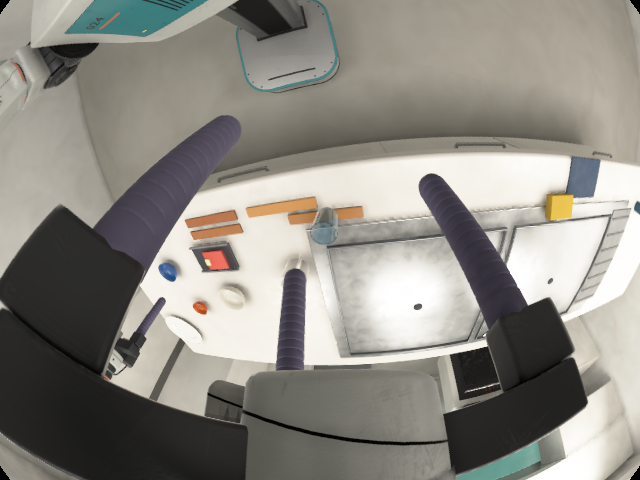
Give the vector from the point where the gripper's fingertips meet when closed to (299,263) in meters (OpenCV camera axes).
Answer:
(-0.061, 0.094, 0.563)

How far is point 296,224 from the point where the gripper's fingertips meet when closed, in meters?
0.576

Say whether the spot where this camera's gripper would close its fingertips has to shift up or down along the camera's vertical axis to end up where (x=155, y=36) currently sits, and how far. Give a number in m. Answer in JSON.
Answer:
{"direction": "up", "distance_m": 0.386}

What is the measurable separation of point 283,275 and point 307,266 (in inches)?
3.71

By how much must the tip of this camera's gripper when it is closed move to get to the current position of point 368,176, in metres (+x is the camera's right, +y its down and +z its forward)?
(0.129, -0.145, 0.465)

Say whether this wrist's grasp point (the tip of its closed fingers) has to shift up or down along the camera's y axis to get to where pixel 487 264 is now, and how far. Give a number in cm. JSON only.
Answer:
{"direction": "down", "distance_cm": 3.2}

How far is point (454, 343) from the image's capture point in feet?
3.085

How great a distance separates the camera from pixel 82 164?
1.401 m

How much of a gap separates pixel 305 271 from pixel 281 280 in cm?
8.3

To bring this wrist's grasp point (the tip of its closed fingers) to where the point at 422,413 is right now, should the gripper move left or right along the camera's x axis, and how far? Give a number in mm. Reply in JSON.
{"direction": "right", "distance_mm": 20}

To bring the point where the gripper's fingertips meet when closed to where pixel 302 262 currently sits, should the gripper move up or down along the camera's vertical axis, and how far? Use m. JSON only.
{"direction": "down", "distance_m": 0.097}

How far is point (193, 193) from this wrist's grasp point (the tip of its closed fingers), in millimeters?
86

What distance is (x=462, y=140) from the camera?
107.3 cm

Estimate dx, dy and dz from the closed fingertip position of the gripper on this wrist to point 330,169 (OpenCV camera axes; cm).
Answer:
(2.8, -16.3, 46.7)

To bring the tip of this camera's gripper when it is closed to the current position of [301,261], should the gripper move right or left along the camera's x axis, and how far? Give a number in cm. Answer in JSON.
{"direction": "left", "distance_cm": 5.6}

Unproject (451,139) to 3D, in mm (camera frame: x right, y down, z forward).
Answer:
(748, -571, 1115)

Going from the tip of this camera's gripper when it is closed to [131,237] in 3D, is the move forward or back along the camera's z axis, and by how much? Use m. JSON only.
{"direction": "back", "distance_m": 0.102}

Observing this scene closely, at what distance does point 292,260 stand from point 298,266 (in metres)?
0.077

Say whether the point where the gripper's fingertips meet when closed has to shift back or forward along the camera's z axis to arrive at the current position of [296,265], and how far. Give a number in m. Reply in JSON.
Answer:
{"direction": "forward", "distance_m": 0.605}

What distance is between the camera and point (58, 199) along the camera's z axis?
3.797ft
